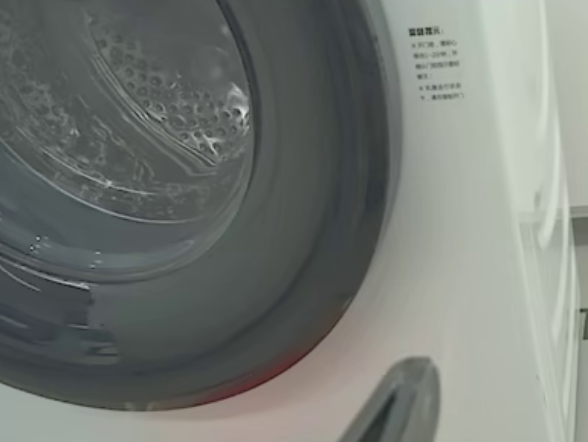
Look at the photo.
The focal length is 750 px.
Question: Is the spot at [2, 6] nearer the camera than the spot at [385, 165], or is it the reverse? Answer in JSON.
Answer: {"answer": "spot at [385, 165]"}

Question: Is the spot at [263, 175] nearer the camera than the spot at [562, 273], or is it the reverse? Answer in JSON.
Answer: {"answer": "spot at [263, 175]"}

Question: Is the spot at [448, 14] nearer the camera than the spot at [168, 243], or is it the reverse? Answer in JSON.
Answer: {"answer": "spot at [448, 14]"}

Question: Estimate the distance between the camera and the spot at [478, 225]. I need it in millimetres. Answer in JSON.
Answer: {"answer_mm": 487}

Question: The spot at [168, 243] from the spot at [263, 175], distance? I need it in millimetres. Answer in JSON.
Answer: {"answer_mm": 128}

